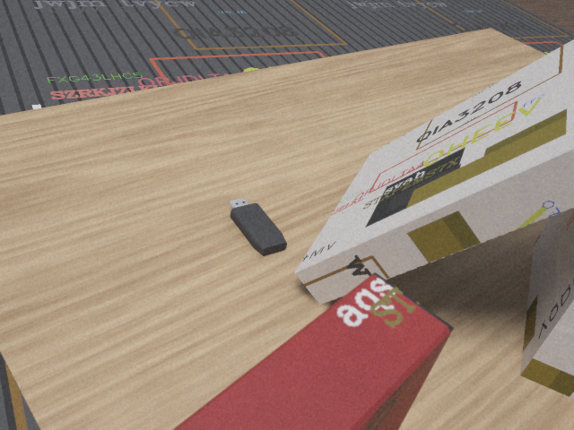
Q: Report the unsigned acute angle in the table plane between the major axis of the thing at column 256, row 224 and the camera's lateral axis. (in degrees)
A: 58°
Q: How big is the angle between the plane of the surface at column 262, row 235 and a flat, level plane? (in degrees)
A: 1°
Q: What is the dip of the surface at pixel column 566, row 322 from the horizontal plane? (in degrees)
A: 90°
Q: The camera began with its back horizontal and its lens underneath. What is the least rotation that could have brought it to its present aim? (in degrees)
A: 52°
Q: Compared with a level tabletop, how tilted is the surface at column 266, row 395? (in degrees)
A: 0°
